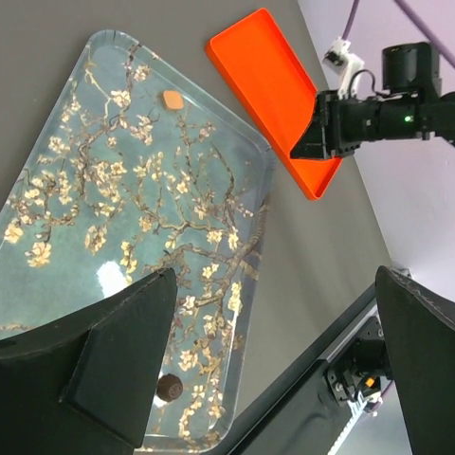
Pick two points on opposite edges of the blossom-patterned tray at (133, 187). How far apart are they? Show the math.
True size: about 31.0 cm
Edges: (17, 180), (251, 300)
Size in the image = sqrt((251 - 17)^2 + (300 - 180)^2) = 263 px
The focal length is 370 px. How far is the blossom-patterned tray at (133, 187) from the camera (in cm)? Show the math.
Distance from the camera = focal length * true size / size in the image = 370 * 31.0 / 263 = 43.6 cm
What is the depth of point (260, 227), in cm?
57.0
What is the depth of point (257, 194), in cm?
58.2
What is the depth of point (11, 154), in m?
0.353
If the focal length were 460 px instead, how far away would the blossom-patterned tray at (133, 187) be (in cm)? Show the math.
Distance from the camera = focal length * true size / size in the image = 460 * 31.0 / 263 = 54.2 cm
